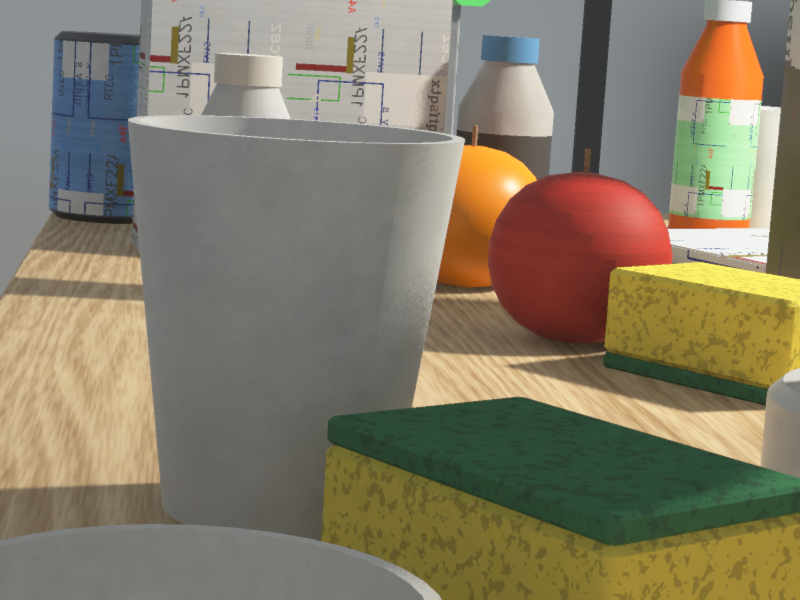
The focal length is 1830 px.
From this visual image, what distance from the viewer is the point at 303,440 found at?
1.461ft

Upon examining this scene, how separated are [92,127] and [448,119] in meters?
0.246

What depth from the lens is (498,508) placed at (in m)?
0.370

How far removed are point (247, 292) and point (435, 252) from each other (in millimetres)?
51

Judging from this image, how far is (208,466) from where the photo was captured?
0.451m

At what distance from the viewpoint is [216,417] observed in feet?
1.465

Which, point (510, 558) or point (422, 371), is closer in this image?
point (510, 558)

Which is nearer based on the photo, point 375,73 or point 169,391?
point 169,391

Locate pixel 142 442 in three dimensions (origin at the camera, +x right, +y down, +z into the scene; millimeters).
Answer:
(-77, 42, 544)

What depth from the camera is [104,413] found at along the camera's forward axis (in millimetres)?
579

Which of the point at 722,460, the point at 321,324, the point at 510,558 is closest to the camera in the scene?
the point at 510,558

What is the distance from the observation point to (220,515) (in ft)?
1.486

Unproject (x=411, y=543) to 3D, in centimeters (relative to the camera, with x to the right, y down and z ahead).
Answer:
(0.2, 5.2, 39.1)

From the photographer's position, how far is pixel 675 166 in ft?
3.914

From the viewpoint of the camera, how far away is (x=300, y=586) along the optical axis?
0.334 meters

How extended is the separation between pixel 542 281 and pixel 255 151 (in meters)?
0.322

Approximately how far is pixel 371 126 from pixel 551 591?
18.2cm

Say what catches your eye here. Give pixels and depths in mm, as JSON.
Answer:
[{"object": "can", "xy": [93, 126], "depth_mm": 1064}, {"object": "cup", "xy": [280, 298], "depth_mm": 435}]
